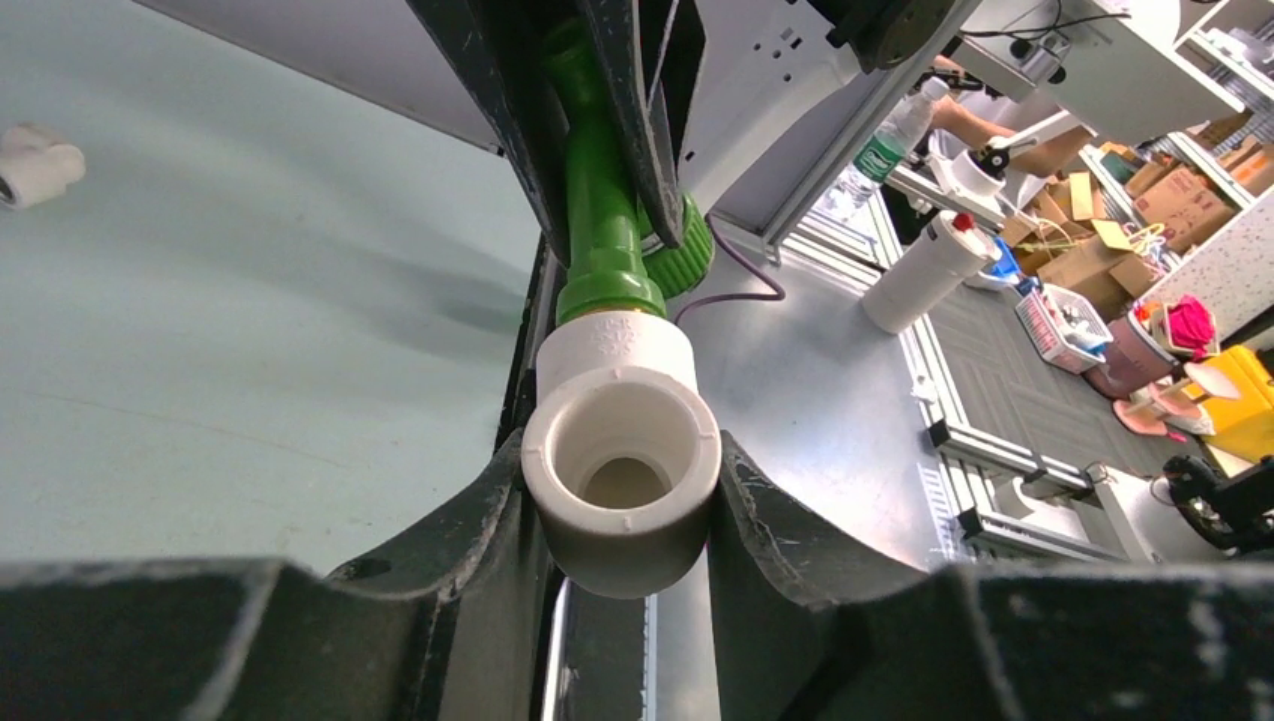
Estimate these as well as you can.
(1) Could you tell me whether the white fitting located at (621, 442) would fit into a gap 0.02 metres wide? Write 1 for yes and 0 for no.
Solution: 0
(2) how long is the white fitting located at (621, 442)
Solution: Around 0.06 metres
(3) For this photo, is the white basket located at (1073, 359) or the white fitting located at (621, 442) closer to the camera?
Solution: The white fitting
